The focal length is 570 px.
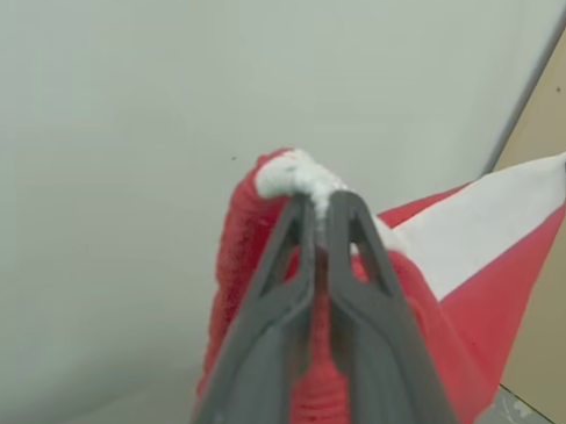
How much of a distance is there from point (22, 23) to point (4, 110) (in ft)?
0.253

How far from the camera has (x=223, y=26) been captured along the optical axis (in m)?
0.597

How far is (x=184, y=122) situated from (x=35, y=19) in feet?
0.689

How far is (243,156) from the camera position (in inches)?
29.43

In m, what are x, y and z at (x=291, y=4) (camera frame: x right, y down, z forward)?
(0.011, -0.220, 0.590)

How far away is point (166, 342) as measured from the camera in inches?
32.38

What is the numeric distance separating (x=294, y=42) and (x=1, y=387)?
1.618ft

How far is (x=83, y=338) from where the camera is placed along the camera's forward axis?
2.275ft

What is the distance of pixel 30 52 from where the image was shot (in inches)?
19.48

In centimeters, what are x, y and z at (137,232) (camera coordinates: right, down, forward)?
(-17.0, 2.4, 68.4)

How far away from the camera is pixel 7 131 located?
51.0 centimetres

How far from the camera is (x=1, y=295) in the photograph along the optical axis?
58.1 cm

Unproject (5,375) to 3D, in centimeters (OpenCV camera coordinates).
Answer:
(-29.7, 17.6, 62.8)

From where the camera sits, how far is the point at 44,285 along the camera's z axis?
2.017ft

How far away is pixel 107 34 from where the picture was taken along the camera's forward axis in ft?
1.779
